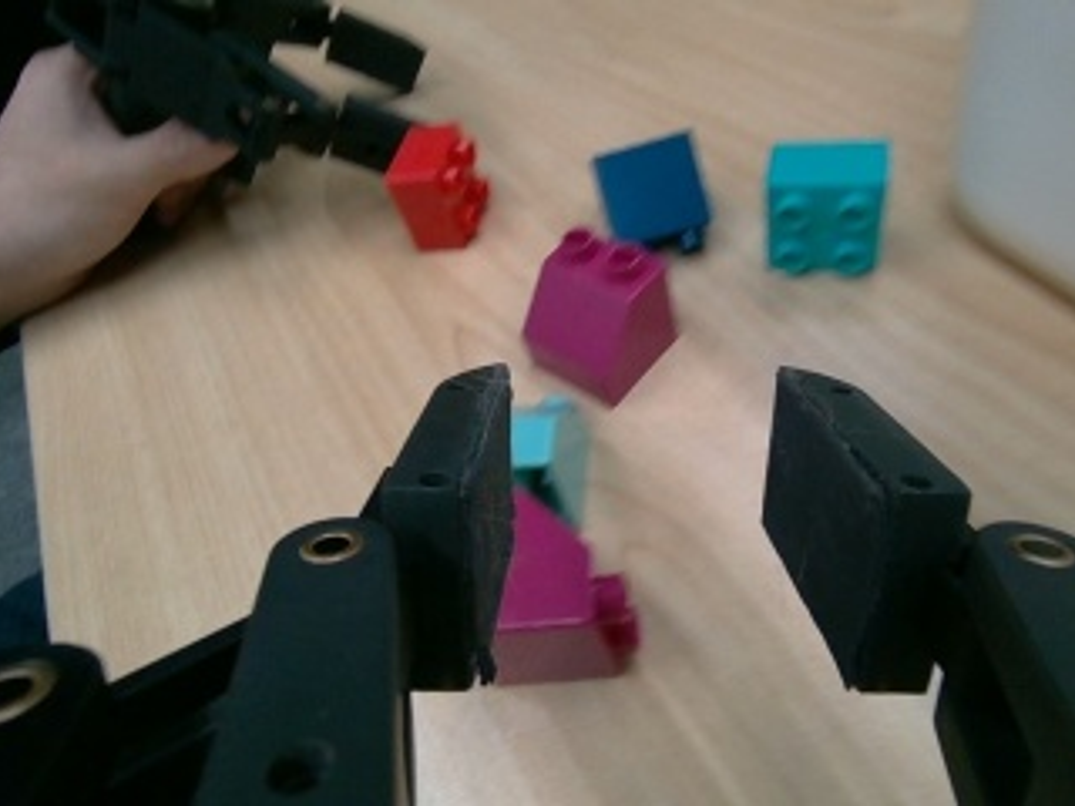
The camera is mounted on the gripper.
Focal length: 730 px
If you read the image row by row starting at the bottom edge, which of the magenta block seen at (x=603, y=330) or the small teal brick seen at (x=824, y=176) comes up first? The magenta block
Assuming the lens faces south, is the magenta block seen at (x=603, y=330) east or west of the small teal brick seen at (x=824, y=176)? East
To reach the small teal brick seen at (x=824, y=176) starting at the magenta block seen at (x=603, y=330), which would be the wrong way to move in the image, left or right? Left
